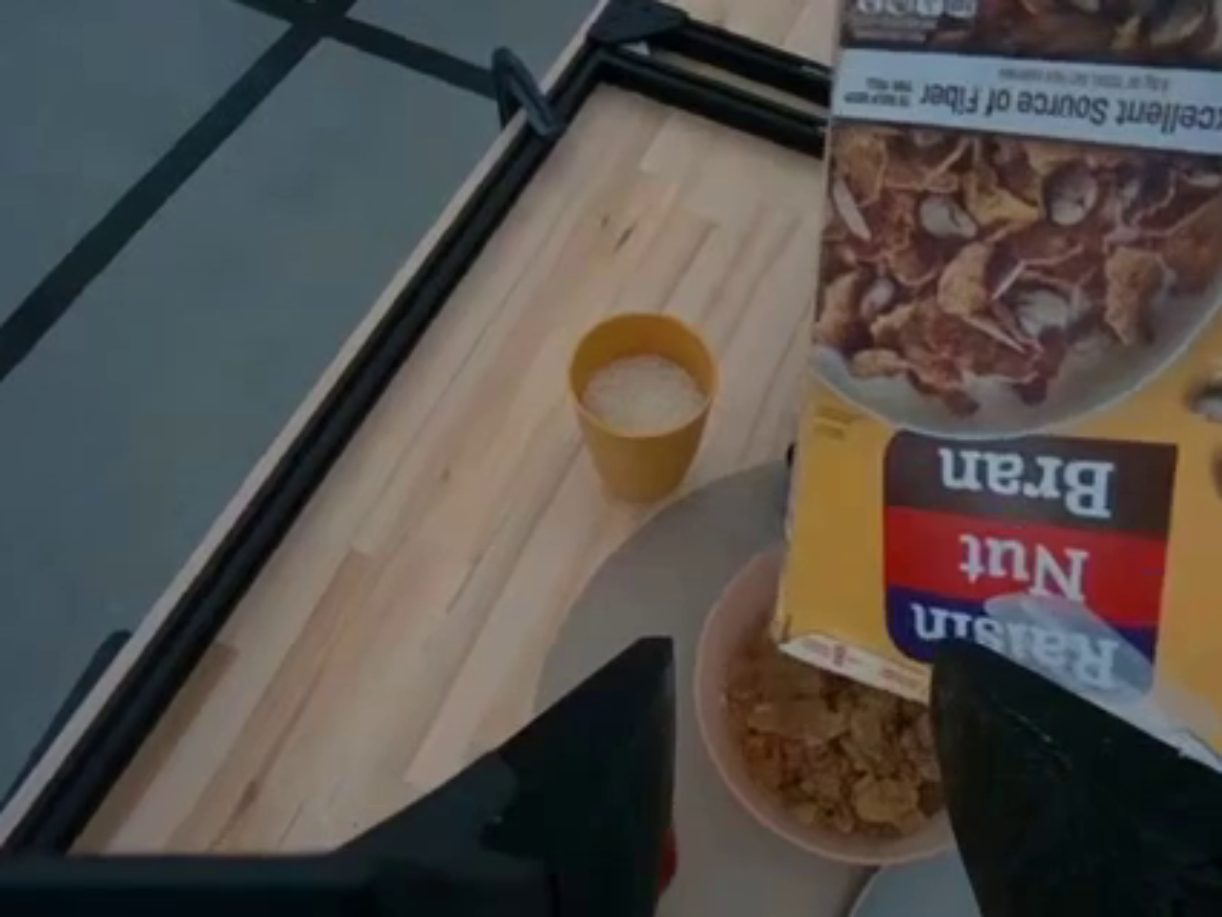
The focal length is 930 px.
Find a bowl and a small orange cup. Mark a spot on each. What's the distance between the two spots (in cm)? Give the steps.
Bowl: at (743, 607), depth ≈ 48.8 cm
Small orange cup: at (642, 458), depth ≈ 50.6 cm
Offset across the image ≈ 9.6 cm
Depth offset = 50.6 - 48.8 = 1.8 cm
Total distance = √(offset across the image² + depth offset²) = √(9.6² + 1.8²) = 9.8 cm
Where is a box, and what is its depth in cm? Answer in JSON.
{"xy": [1140, 334], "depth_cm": 32.4}
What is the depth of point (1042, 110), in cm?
31.2
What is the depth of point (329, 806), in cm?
47.6
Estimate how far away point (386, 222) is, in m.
1.733
